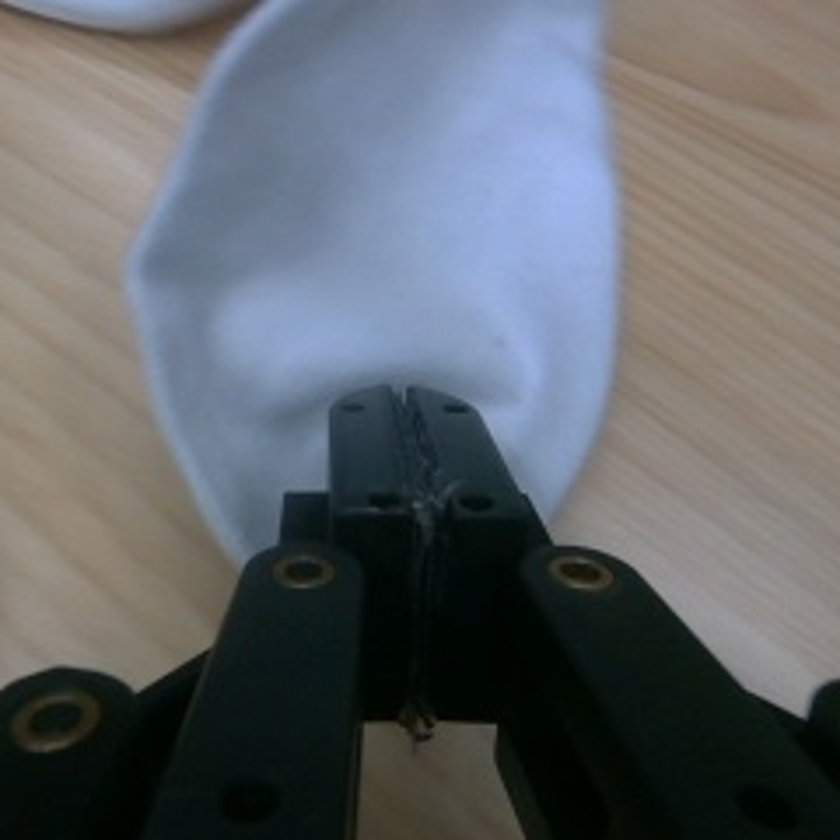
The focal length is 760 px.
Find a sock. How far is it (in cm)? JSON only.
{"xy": [376, 243], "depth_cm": 11.3}
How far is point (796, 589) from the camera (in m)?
0.12
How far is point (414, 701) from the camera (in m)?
0.08
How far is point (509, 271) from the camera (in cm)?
11.1
